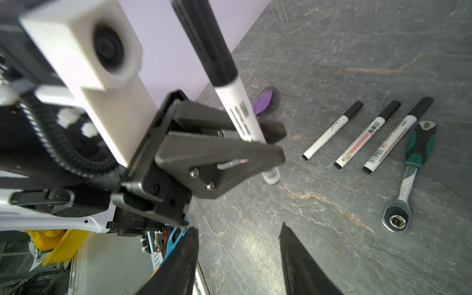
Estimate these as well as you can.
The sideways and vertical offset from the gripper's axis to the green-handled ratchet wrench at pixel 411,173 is 23.9 cm right and 4.9 cm down.
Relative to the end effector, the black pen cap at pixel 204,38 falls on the left.
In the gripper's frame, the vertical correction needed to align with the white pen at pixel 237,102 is 6.9 cm up.
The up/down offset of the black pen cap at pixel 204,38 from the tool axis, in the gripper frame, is 9.3 cm up.
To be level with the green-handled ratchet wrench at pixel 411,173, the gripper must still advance 12.6 cm.
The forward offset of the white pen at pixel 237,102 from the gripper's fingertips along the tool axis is 1.8 cm.
